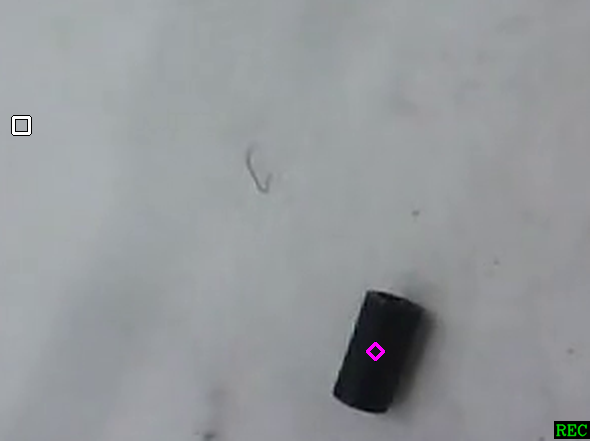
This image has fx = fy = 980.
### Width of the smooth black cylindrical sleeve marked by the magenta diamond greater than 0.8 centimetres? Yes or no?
Yes

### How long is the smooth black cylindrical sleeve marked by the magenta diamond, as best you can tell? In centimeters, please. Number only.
4

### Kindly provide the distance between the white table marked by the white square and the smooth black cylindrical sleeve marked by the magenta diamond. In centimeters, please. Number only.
22

